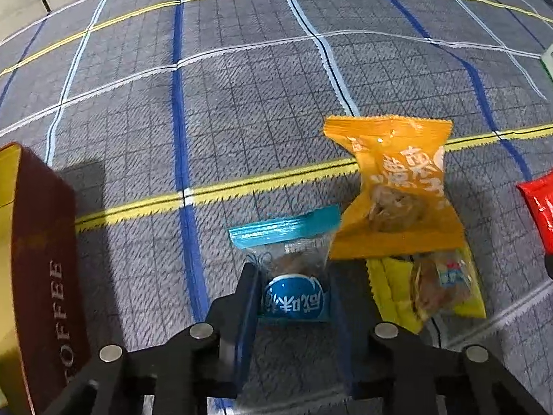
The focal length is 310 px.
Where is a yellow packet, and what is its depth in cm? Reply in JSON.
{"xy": [436, 290], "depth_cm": 11.3}
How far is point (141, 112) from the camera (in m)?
0.175
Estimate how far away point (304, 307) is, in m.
0.108
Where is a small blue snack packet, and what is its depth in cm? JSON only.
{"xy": [283, 229], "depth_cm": 11.9}
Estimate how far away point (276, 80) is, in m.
0.187
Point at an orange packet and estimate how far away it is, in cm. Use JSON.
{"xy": [395, 196], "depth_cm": 12.5}
